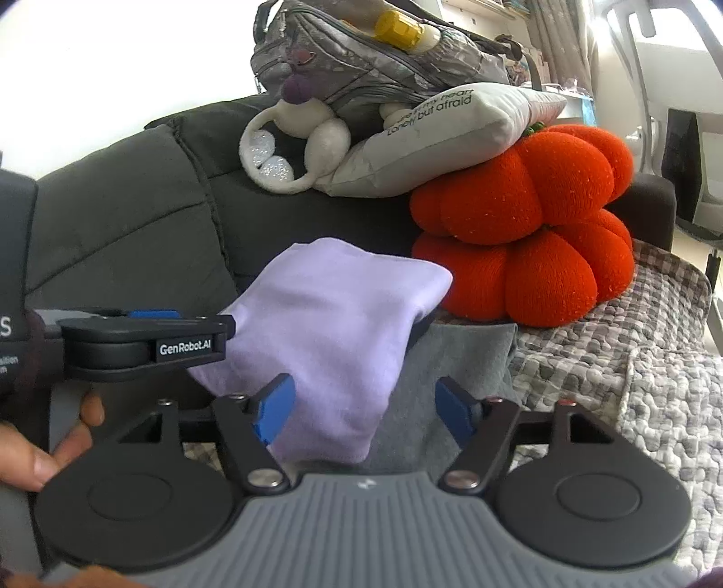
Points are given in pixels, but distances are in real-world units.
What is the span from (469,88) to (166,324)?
390mm

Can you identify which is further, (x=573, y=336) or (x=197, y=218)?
(x=197, y=218)

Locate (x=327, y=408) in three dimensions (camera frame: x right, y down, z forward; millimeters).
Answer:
(-18, 54, 163)

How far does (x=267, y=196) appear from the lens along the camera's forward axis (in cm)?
51.4

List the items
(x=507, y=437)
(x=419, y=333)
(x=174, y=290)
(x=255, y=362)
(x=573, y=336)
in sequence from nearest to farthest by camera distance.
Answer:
1. (x=507, y=437)
2. (x=255, y=362)
3. (x=419, y=333)
4. (x=573, y=336)
5. (x=174, y=290)

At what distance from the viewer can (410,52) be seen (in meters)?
0.380

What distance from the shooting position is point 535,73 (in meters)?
0.475

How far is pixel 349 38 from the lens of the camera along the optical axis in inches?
14.18

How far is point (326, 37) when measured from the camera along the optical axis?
352mm

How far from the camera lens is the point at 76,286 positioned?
0.331 metres

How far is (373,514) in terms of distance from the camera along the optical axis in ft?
0.156

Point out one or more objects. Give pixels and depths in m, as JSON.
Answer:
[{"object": "checked quilt", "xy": [633, 353], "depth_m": 0.295}, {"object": "folded grey garment", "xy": [457, 362], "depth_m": 0.223}, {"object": "red lumpy cushion", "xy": [533, 235], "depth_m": 0.410}, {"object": "silver backpack", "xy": [362, 59], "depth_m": 0.378}]

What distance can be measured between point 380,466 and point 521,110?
0.413 m

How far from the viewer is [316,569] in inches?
1.41

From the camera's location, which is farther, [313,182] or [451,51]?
[313,182]

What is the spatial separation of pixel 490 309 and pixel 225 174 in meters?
0.462

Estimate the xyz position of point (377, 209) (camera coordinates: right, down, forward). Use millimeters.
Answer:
(26, -157, 565)

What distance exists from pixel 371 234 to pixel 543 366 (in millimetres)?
358
